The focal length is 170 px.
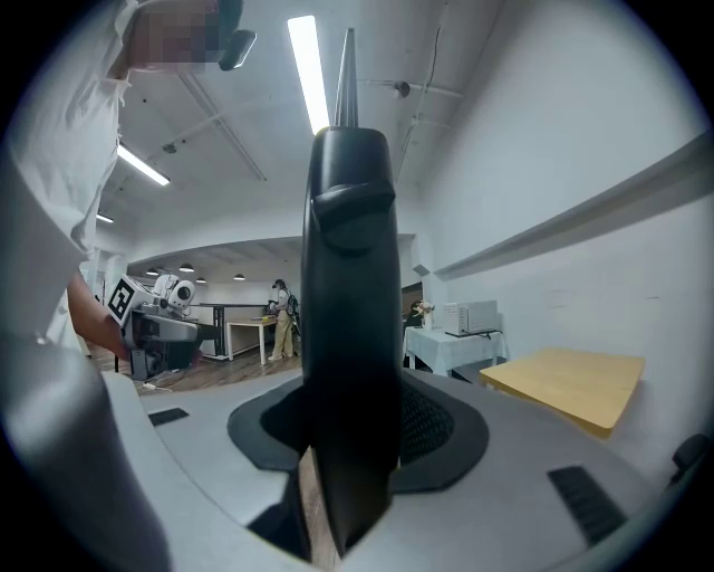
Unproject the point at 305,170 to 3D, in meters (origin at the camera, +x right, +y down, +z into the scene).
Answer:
(-0.970, -2.102, 2.646)

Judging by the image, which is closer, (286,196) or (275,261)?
(286,196)

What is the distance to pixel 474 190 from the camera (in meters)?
1.389

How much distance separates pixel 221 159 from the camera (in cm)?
202.9

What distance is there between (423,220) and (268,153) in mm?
2892

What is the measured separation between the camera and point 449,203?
194.4cm

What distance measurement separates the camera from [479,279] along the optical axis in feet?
5.332

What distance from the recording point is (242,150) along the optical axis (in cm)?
189.6

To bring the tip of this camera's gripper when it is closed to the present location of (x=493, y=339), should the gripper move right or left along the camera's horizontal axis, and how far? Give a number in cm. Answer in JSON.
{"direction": "right", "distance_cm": 115.0}

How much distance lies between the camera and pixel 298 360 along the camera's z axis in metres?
2.852

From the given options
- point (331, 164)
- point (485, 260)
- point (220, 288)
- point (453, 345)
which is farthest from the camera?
point (220, 288)

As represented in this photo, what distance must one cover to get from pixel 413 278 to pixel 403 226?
3.940 ft

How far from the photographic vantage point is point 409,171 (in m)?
2.553

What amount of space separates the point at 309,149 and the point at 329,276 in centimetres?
309.5

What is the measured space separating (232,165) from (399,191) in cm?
320.0

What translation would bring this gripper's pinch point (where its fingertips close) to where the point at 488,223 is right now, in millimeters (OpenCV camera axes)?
(1221, -631, 1190)

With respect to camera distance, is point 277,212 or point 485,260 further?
point 277,212

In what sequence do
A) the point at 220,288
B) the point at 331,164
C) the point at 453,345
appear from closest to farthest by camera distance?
the point at 331,164 < the point at 453,345 < the point at 220,288

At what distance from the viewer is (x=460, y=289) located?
6.640ft

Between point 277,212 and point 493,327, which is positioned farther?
point 277,212

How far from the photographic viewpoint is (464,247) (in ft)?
5.661

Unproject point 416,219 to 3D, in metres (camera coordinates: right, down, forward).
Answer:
(1.042, -1.184, 2.809)

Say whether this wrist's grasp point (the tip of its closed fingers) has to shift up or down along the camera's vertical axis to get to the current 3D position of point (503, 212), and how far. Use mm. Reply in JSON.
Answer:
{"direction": "up", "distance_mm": 660}

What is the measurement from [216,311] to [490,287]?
440.5 centimetres

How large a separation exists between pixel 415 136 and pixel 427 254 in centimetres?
181.1

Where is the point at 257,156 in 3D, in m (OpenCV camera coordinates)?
(-1.697, -2.160, 2.163)

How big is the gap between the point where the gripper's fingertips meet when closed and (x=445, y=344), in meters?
1.284
